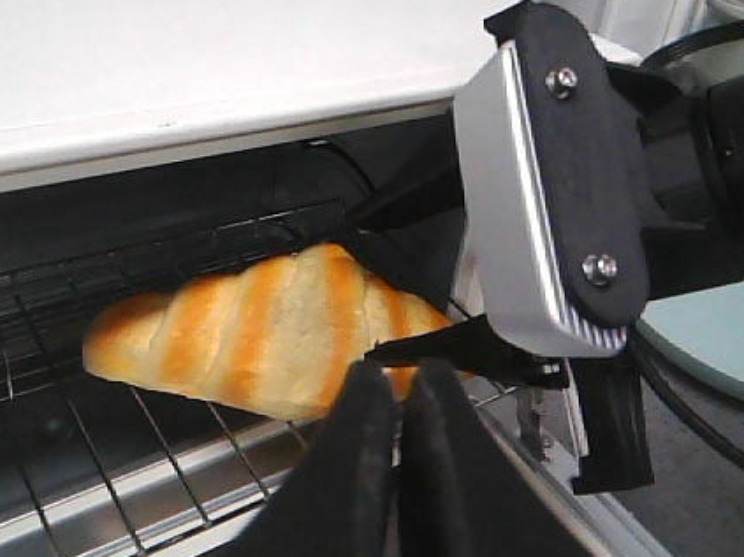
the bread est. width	6.1 cm
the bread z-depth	33.4 cm
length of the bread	12.3 cm
